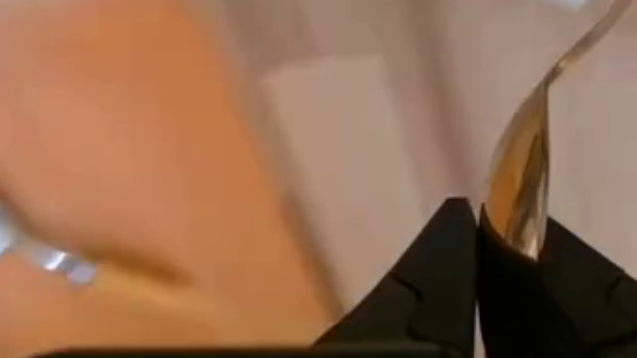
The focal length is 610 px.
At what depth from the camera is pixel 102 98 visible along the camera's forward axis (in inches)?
8.75

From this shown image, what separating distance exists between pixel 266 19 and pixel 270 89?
0.080 ft

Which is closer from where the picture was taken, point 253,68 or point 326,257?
point 253,68

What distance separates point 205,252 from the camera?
256mm

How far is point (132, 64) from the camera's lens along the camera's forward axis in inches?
8.29

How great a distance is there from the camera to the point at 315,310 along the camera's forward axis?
260 millimetres

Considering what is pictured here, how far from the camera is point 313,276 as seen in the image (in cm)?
25.1

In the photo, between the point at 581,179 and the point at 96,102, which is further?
the point at 96,102

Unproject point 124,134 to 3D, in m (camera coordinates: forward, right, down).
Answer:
(0.229, -0.067, -0.017)

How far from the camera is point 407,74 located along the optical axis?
18.8 centimetres

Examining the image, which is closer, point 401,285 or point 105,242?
point 401,285

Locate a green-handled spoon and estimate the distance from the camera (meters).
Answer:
(579, 40), 0.167 meters

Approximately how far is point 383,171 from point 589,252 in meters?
0.135

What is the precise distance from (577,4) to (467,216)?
96 millimetres

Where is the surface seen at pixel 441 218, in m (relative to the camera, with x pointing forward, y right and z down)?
(0.095, 0.020, 0.006)

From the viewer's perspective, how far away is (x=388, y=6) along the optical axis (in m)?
0.177

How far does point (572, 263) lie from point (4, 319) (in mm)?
296

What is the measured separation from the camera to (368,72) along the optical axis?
0.191 m
